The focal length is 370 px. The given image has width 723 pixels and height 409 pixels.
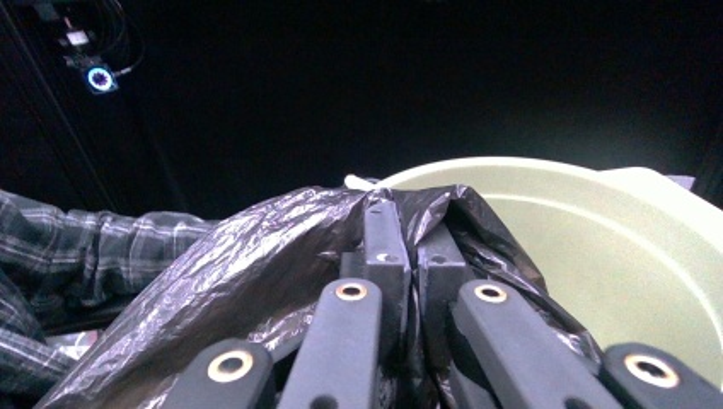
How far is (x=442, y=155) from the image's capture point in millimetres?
1300

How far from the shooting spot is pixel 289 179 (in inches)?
52.67

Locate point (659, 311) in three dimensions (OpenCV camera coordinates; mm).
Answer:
(180, 64, 222)

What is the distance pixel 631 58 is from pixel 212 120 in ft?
4.377

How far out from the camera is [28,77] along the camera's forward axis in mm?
915

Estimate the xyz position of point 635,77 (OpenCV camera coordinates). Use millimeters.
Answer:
(870, -402, 1167)

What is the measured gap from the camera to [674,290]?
0.215 meters

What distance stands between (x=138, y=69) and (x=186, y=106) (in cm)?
16.3

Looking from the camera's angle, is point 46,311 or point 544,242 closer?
point 544,242

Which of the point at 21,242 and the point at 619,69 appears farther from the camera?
the point at 619,69

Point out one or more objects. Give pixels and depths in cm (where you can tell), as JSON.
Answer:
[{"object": "bin", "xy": [599, 247], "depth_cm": 26.4}, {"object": "plaid sleeve", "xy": [75, 247], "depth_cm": 44.4}, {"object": "crinkled bag", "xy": [258, 247]}]

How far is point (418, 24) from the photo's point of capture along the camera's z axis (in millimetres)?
1072

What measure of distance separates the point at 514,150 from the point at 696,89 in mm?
583

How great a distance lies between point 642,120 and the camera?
124.4 centimetres

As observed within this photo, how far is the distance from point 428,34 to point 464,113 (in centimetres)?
27.7

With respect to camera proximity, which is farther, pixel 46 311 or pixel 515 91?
pixel 515 91

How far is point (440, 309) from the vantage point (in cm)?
7.9

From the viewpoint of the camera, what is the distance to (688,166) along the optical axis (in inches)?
53.00
